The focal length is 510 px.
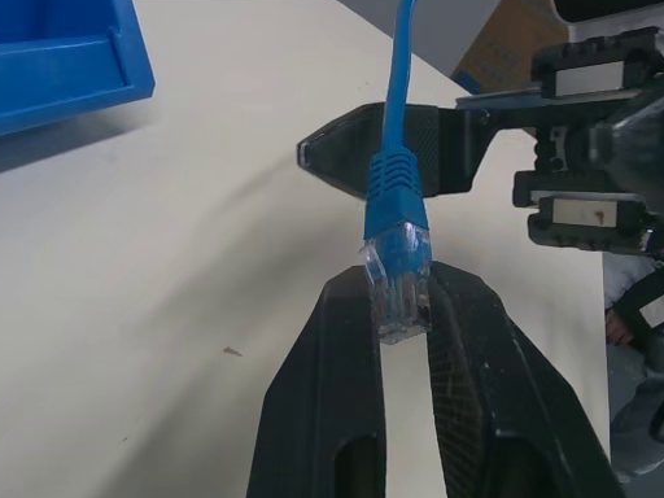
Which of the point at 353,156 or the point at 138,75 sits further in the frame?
the point at 138,75

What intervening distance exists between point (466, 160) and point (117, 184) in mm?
140

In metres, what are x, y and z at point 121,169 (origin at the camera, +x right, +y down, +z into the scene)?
(-0.089, -0.034, 0.219)

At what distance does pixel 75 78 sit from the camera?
191 millimetres

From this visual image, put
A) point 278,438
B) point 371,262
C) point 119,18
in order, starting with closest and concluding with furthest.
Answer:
point 278,438 → point 371,262 → point 119,18

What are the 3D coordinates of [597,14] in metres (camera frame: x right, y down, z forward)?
(0.080, -0.071, 0.147)

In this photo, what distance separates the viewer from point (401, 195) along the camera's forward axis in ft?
0.334

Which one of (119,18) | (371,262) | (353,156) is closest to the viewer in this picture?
(371,262)

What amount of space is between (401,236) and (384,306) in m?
0.014

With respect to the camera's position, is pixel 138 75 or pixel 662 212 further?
pixel 138 75

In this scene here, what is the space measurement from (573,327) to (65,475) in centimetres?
28.4

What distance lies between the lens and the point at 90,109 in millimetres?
199

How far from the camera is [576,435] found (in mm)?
61

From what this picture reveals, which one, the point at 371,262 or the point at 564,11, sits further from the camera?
the point at 564,11

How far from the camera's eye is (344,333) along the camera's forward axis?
0.073m

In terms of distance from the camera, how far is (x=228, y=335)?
18.8 cm

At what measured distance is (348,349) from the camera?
0.230ft

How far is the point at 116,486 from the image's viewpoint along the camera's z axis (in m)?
0.138

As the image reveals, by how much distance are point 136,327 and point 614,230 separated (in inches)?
6.18

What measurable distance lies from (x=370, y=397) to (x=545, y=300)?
28.4 centimetres

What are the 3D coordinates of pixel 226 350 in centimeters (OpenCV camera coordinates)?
(-3.7, 3.6, 18.2)

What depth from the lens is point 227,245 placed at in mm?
219

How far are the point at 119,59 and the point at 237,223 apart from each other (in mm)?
82
